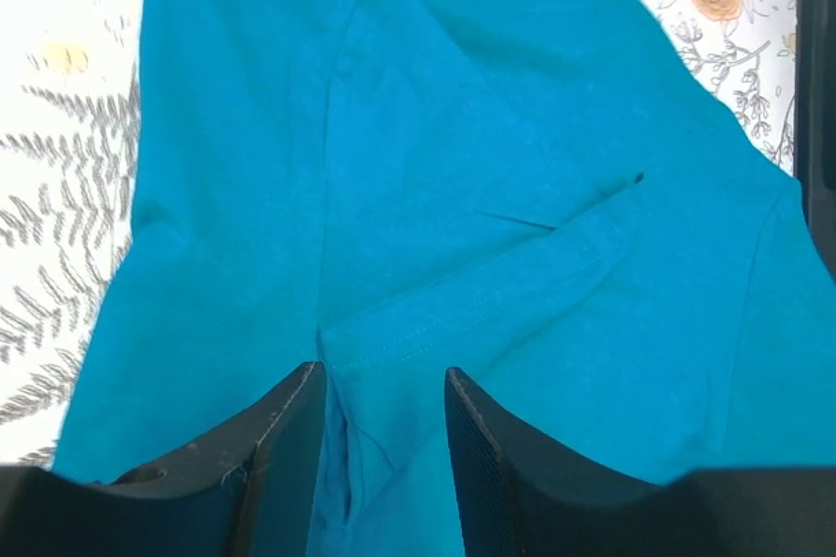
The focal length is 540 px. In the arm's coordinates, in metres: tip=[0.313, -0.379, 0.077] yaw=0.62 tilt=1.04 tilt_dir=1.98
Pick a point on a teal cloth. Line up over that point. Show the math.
Teal cloth: at (406, 179)
Where the gripper would land: (338, 376)
Error right in the picture ≈ 0.028 m
Error up in the picture ≈ 0.077 m
Picture right, in the arm's axes = (cos(yaw), sin(yaw)) = (cos(0.62), sin(0.62)) = (0.814, 0.581)
Picture up, in the arm's axes = (-sin(yaw), cos(yaw)) = (-0.581, 0.814)
Move = error right × picture right + error up × picture up = 0.028 × (0.814, 0.581) + 0.077 × (-0.581, 0.814) = (-0.022, 0.079) m
Goal = tip + move = (0.313, -0.379) + (-0.022, 0.079) = (0.291, -0.300) m
Distance to move = √((-0.022)² + 0.079²) = 0.082 m
Lined up to begin with (within 0.02 m)? 0.082 ≥ 0.02, so no
